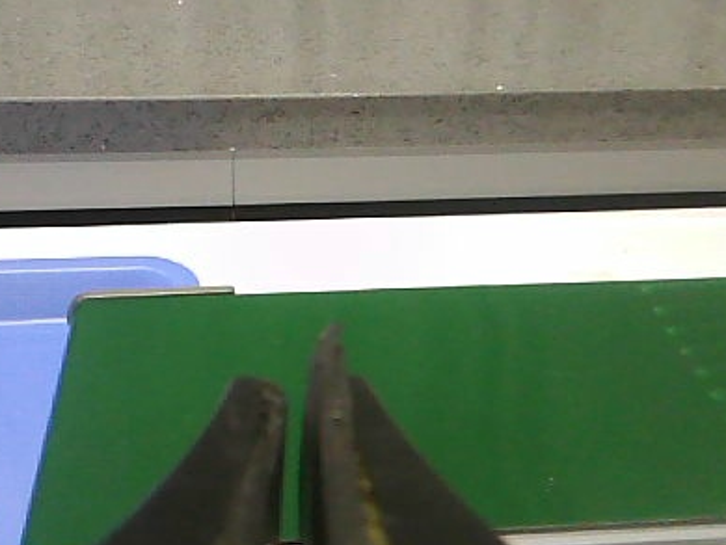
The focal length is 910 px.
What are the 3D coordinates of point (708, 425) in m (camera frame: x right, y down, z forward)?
(0.138, 0.061, 0.382)

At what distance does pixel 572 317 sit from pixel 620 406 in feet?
0.196

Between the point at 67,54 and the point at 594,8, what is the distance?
0.410 meters

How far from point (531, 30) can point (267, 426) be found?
636 millimetres

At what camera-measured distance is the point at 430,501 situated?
85mm

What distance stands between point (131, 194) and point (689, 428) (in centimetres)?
39.2

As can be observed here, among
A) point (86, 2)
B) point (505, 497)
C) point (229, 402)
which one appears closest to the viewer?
point (229, 402)

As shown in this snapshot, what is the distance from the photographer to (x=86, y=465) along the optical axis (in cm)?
34.8

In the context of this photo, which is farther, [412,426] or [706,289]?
[706,289]

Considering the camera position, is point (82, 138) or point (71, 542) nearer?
point (71, 542)

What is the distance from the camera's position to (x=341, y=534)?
0.082 metres

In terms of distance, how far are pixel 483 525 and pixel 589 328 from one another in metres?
0.363

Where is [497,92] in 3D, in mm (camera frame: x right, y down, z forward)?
(87, -117, 592)

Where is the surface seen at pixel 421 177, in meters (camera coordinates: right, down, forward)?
(0.040, -0.065, 0.630)

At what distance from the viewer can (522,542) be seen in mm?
335

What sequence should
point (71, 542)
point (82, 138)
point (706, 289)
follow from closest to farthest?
1. point (71, 542)
2. point (706, 289)
3. point (82, 138)

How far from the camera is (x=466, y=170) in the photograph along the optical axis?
630mm

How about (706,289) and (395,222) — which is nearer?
(706,289)

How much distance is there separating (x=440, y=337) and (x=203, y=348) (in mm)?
107

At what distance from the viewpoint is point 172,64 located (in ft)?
2.033

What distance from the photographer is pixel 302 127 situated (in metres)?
0.595

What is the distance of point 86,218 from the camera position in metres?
0.624

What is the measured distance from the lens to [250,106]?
58.2 centimetres
